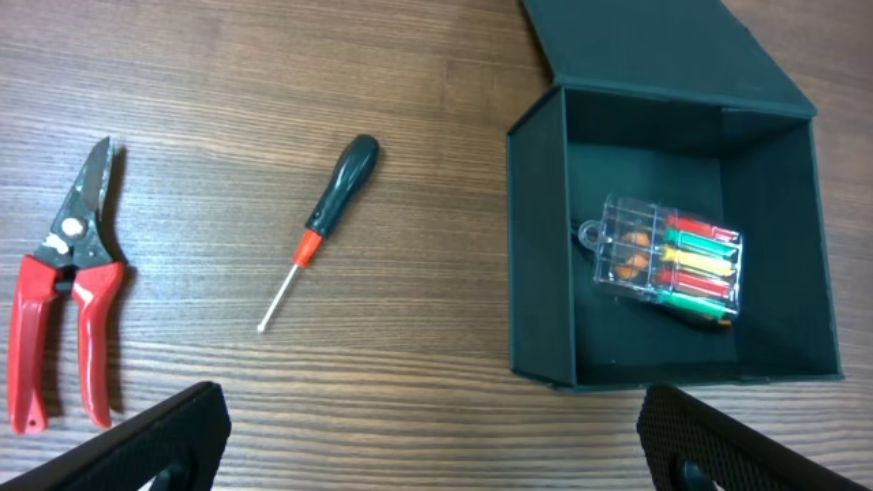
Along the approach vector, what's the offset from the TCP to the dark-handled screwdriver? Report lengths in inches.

Around 8.5 inches forward.

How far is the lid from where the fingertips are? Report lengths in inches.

It's 12.7 inches.

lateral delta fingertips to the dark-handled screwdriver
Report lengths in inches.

Close to 2.1 inches left.

